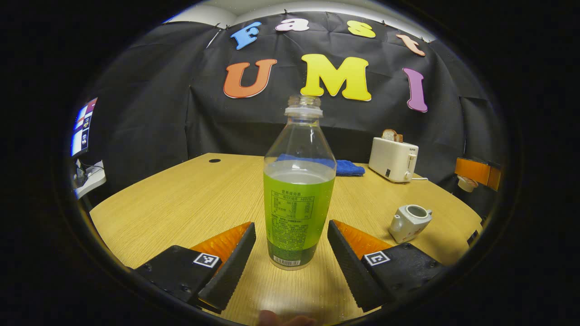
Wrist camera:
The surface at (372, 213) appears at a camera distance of 24.7 centimeters.
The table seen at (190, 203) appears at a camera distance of 23.4 centimeters.
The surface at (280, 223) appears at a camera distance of 10.7 centimeters.
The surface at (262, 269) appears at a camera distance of 12.8 centimeters.
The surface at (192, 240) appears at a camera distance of 14.7 centimeters.
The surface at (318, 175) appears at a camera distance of 9.5 centimeters.
